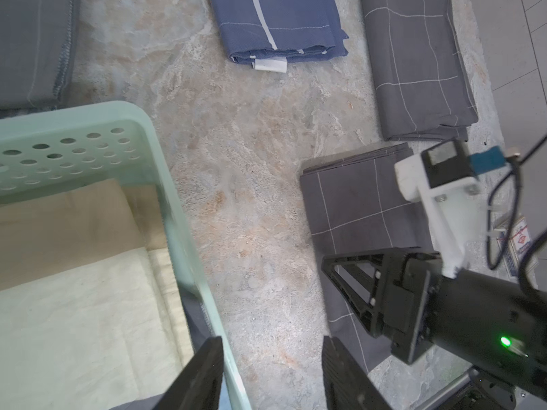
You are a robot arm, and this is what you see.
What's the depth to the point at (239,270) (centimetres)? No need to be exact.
24 centimetres from the camera.
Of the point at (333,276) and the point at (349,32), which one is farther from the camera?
That's the point at (349,32).
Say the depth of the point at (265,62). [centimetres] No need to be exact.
Roughly 27 centimetres from the viewpoint.
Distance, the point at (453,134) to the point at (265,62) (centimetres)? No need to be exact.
Roughly 31 centimetres.
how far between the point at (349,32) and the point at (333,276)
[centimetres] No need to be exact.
Looks like 31 centimetres.
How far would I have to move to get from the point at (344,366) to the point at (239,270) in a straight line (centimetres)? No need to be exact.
approx 18 centimetres
